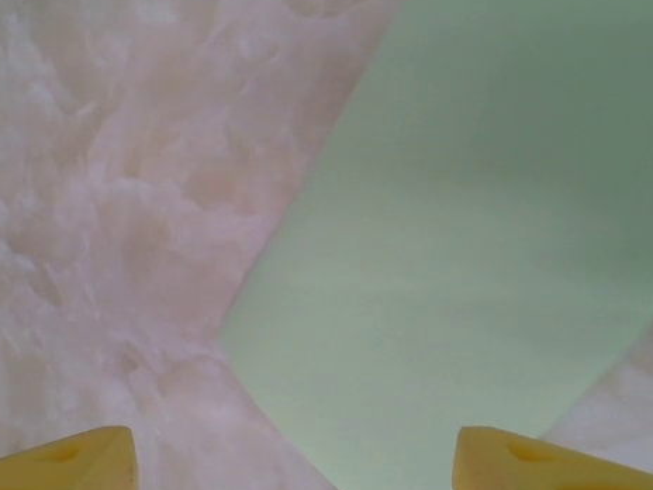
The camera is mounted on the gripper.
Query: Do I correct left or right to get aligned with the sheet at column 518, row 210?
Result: Right!
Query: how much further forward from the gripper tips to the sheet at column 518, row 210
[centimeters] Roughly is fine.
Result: Looks like 6 centimeters.
